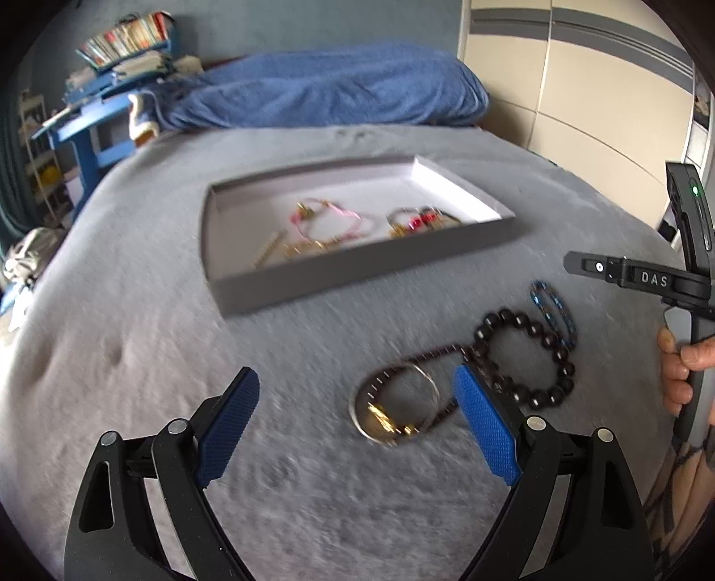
Q: Compute the depth of point (427, 426) in camera coordinates. In cm, please.
A: Maybe 13.2 centimetres.
Q: Give the depth of point (393, 98) relative to the camera. In cm, please.
A: The camera is 81.5 centimetres from point (393, 98).
Q: How far back from the lens is point (407, 219)? In cm, please.
A: That's 28.6 centimetres.
Q: Now determine: point (219, 252) or point (371, 116), which is farther from the camera?
A: Point (371, 116), by depth.
Q: Say how far point (403, 255) is from point (393, 98). In cm, please.
A: I get 92.4 centimetres.
